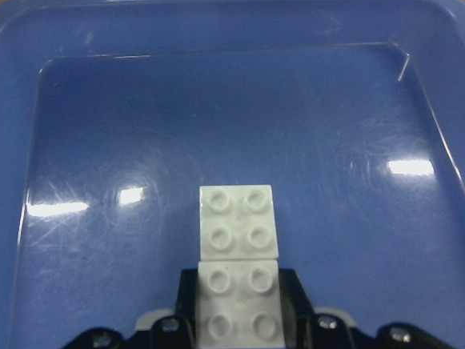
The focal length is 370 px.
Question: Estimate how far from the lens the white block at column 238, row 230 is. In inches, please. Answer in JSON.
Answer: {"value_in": 6.1}

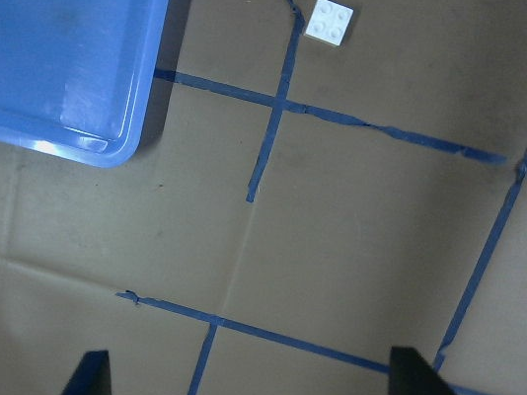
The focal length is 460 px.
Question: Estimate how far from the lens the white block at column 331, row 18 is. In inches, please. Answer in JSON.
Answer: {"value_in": 15.7}

